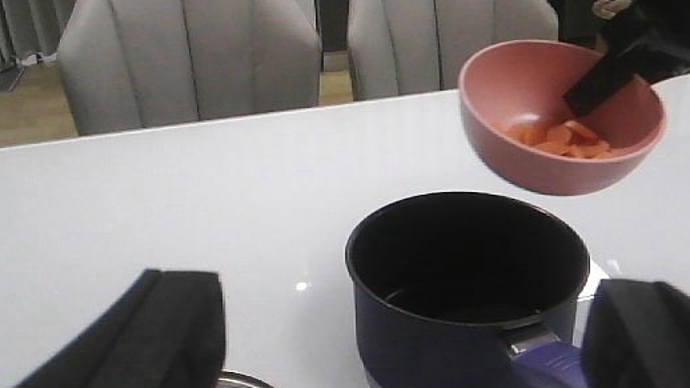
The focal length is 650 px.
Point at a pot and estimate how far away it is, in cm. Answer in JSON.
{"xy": [469, 280], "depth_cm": 55.3}
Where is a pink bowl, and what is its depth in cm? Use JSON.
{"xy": [513, 83], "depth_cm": 46.9}
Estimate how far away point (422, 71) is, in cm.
145.5
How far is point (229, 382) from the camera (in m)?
0.456
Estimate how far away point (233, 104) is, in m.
1.368
